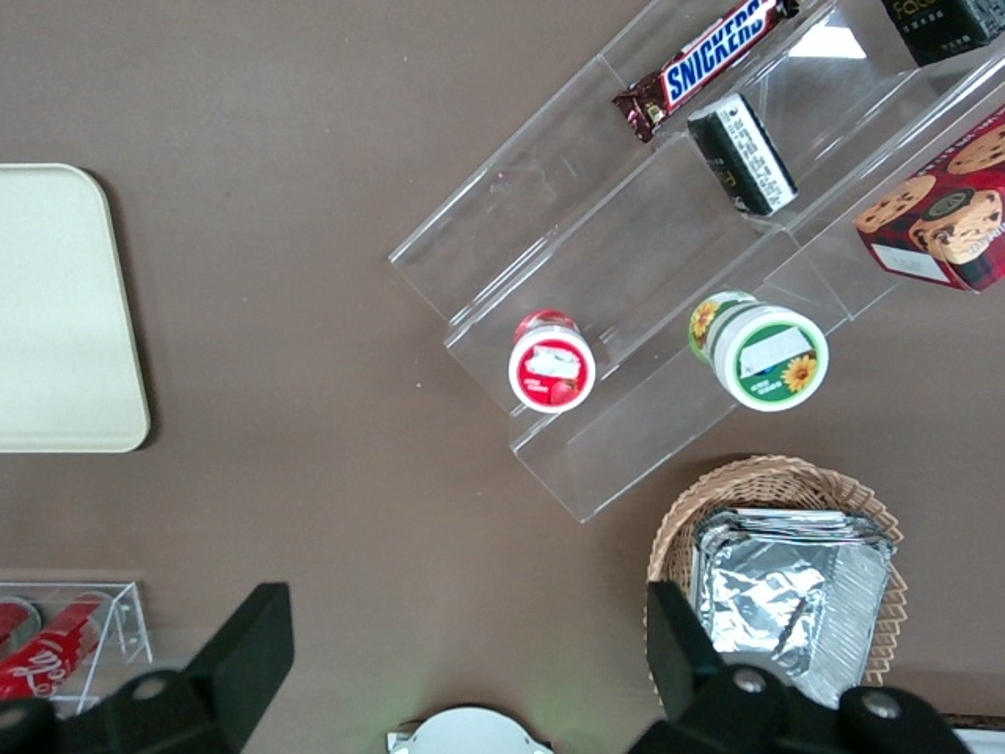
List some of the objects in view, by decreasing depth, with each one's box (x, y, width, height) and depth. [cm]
1. clear plastic bin: [0, 583, 152, 135]; 65.5 cm
2. white plastic tray: [0, 165, 149, 287]; 57.4 cm
3. red soda can: [0, 592, 111, 107]; 55.2 cm
4. wicker basket: [649, 456, 259, 229]; 55.1 cm
5. silver foil package: [691, 509, 204, 199]; 54.3 cm
6. clear plastic bin: [391, 0, 614, 520]; 52.2 cm
7. chocolate bar: [612, 0, 187, 141]; 45.9 cm
8. chocolate bar: [688, 94, 110, 121]; 36.9 cm
9. red cookie box: [856, 107, 149, 184]; 30.0 cm

